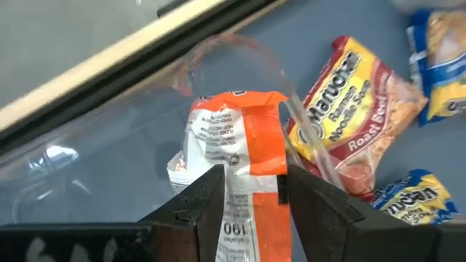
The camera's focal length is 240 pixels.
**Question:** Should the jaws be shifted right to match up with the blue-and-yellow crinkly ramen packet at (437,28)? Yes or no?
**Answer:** Yes

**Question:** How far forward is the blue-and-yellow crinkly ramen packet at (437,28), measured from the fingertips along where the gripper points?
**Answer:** About 15.4 cm

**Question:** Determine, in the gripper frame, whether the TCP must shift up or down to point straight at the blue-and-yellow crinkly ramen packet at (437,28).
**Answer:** Up

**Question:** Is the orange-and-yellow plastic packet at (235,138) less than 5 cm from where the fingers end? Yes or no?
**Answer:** Yes

